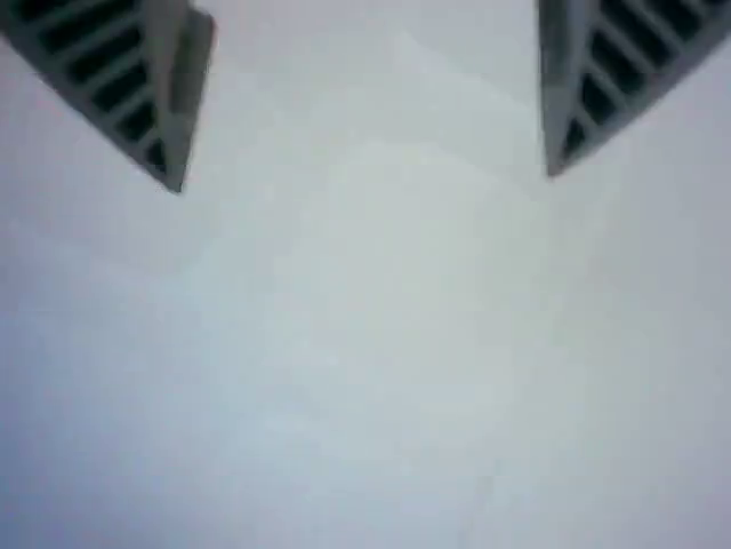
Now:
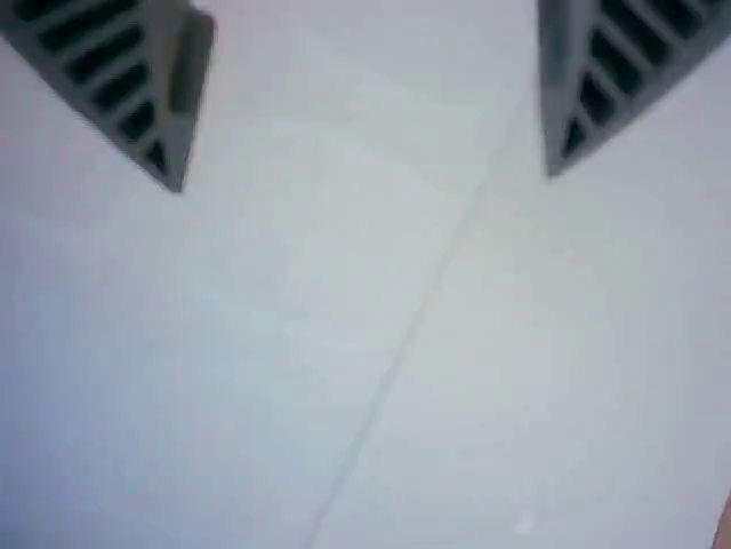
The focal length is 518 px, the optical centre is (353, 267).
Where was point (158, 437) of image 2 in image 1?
[136, 398]
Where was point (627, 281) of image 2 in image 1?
[641, 220]
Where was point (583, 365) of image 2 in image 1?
[588, 313]
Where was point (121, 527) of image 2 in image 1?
[105, 491]
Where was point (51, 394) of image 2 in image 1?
[18, 355]
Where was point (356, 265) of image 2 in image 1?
[344, 208]
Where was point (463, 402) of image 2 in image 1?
[459, 355]
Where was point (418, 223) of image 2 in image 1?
[412, 157]
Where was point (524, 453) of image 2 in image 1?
[523, 407]
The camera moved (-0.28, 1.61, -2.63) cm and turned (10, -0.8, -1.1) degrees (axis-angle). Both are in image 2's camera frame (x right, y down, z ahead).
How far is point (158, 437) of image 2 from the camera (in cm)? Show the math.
Match in image 1: (136, 398)
Lens distortion: small
With the camera's turn undone = (136, 398) rotated by (-10, 0.8, 1.1) degrees = (128, 494)
Disparity in y = 494 - 437 = 57 px
Pixels from centre = 494 - 267 = 227 px
Depth = (focal length * move down - pixels from centre * move ahead) / disparity = (518 * 1.61 - 227 * (-2.63)) / 57 = (833.98 - (-597.01)) / 57 = 1430.99 / 57 = 25.1 cm
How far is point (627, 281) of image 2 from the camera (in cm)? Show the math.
Match in image 1: (641, 220)
Lens distortion: small
With the camera's turn undone = (641, 220) rotated by (-10, 0.8, 1.1) degrees = (651, 316)
Disparity in y = 316 - 281 = 35 px
Pixels from centre = 316 - 267 = 49 px
Depth = (focal length * move down - pixels from centre * move ahead) / disparity = (518 * 1.61 - 49 * (-2.63)) / 35 = (833.98 - (-128.87)) / 35 = 962.85 / 35 = 27.5 cm
